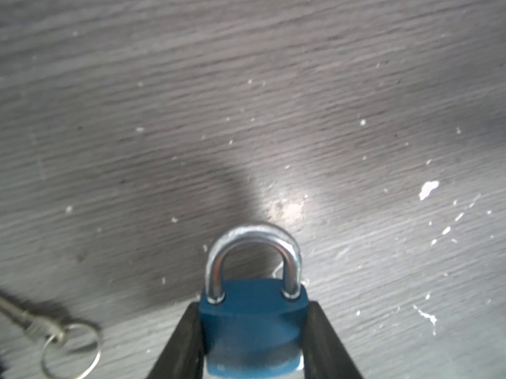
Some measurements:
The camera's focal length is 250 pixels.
For someone facing the camera, would it be right to tell them the small blue padlock at (252,332) is on their right compared to the loose key at (15,310)?
No.
If a divider were set up midway between the small blue padlock at (252,332) and the loose key at (15,310), which compartment would the small blue padlock at (252,332) end up in, from the camera's view: right or left?
Right.
